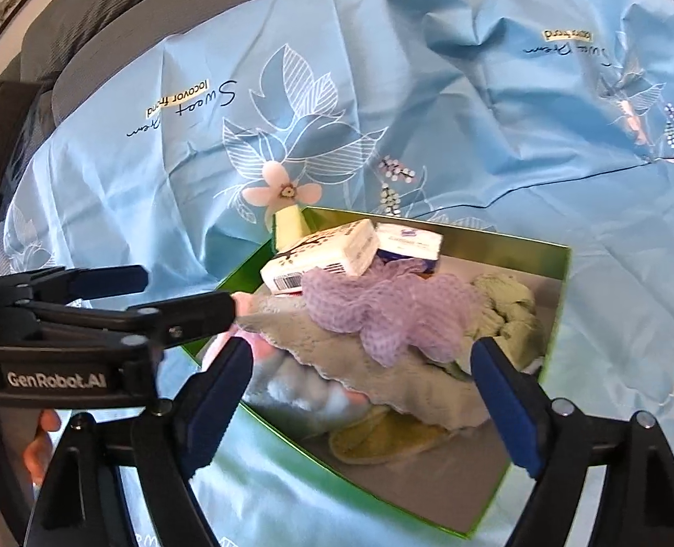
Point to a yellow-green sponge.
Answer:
(289,223)

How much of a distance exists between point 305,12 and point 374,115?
156mm

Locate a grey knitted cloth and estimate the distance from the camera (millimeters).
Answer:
(390,379), 177 millimeters

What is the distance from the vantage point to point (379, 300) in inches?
6.18

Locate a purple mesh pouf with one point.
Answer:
(384, 311)

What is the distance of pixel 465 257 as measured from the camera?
0.256 meters

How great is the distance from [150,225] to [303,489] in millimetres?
352

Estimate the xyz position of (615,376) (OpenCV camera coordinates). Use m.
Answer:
(0.216, 0.088, 0.172)

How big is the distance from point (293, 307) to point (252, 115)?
0.243 metres

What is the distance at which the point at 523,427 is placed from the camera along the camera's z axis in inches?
2.54

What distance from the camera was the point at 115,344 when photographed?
74 mm

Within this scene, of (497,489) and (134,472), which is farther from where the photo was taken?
(134,472)

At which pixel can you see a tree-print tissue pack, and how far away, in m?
[322,254], 0.200 m

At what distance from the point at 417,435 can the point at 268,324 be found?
0.393ft

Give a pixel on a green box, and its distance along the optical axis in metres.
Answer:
(560,301), 0.156 metres

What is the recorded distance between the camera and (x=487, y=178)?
0.396 m

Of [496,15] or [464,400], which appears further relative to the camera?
[496,15]

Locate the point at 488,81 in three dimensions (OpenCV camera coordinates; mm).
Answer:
(194, -251, 329)

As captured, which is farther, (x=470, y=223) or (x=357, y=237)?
(x=470, y=223)

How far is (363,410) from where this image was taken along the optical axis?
17.8cm

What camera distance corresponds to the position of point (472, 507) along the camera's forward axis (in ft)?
0.477

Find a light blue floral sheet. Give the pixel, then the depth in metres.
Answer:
[468, 123], 0.352 metres

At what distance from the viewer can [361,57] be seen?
28.7 centimetres
